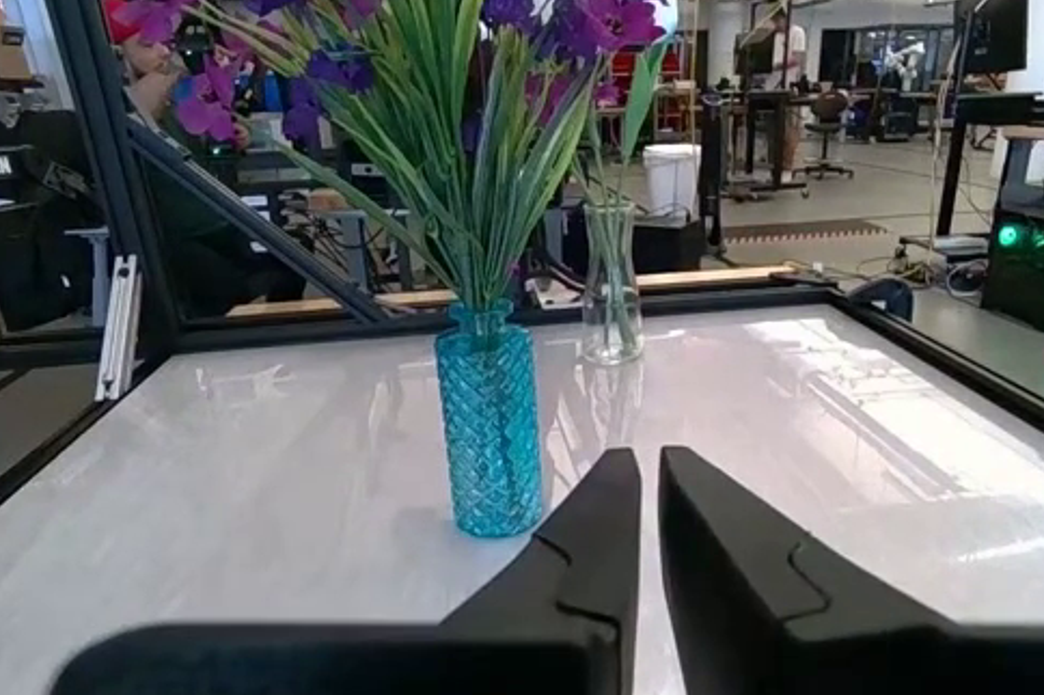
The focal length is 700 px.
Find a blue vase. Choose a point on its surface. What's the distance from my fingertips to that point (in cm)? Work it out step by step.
Where the fingertips would meet: pixel (640, 487), depth ~ 10.9 cm
Blue vase: pixel (486, 348), depth ~ 37.6 cm
Ahead = object depth - fingertip depth = 37.6 - 10.9 = 26.7 cm
Right of the fingertips ~ -5.7 cm
Down from the fingertips ~ -2.9 cm
Total distance = sqrt(ahead**2 + right**2 + down**2) = sqrt(26.7**2 + (-5.7)**2 + (-2.9)**2) = 27.5 cm
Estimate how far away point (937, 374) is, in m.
0.608
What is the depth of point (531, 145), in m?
0.339
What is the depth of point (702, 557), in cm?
8.3
